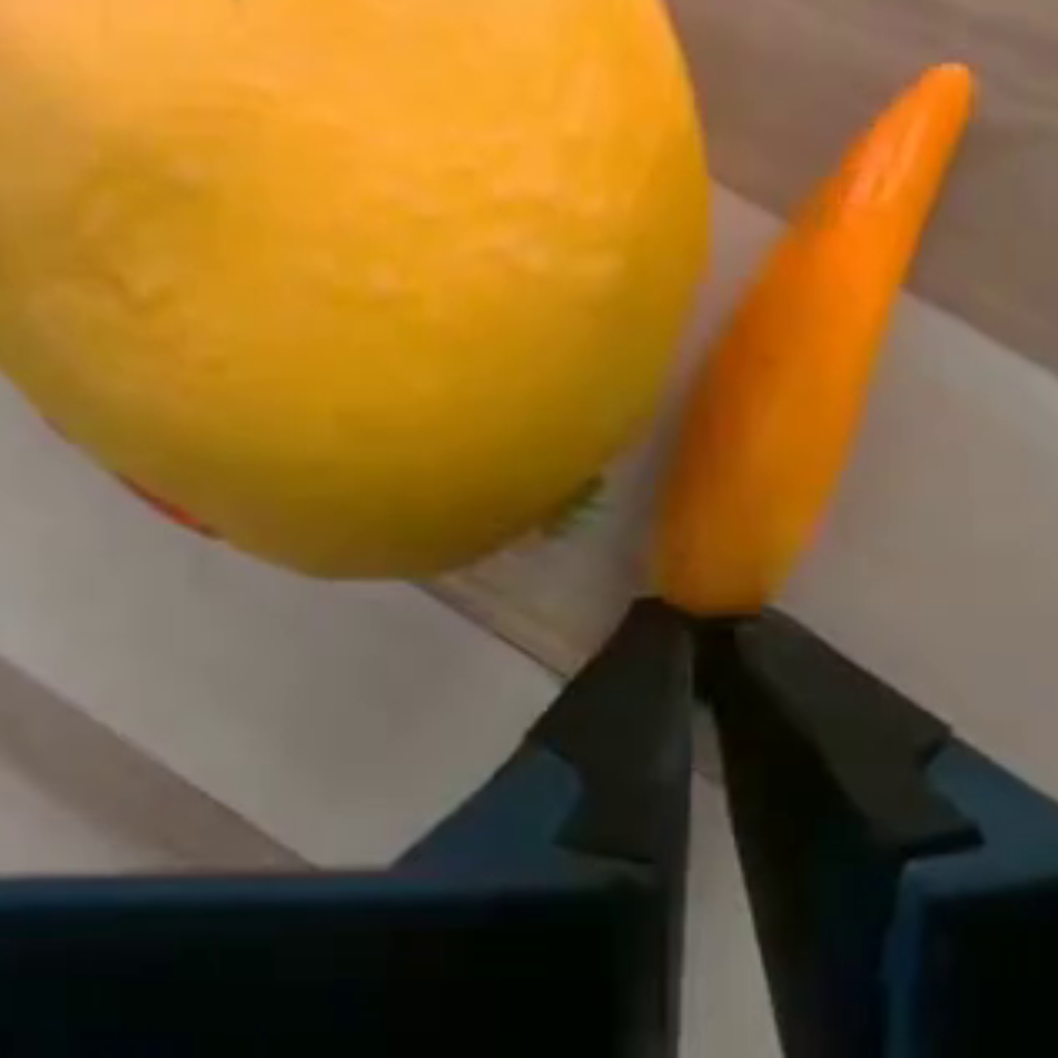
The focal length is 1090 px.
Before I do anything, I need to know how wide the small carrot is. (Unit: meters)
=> I'd say 0.013 m.
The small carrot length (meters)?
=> I'd say 0.048 m.
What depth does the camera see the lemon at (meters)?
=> Maybe 0.061 m.
